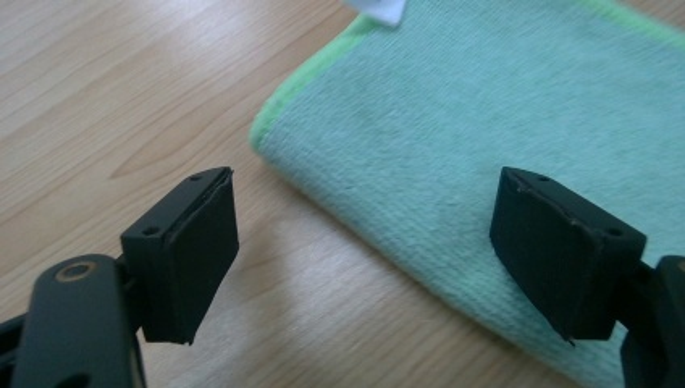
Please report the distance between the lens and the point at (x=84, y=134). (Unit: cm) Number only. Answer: 13.5
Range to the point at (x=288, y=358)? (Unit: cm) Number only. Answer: 10.0
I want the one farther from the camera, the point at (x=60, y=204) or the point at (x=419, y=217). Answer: point at (x=60, y=204)
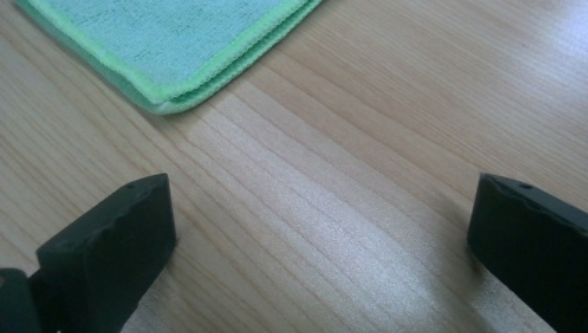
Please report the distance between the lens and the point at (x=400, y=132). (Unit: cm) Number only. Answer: 11.3
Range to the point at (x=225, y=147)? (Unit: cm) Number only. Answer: 11.1
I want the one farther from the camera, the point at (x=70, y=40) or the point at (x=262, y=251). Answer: point at (x=70, y=40)
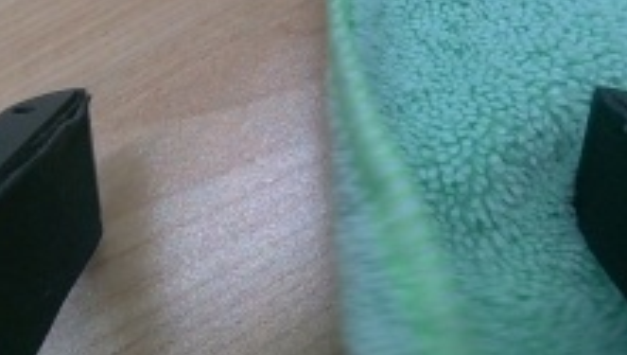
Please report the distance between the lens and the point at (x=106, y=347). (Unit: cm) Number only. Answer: 9.9
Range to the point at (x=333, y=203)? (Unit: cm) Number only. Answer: 10.3
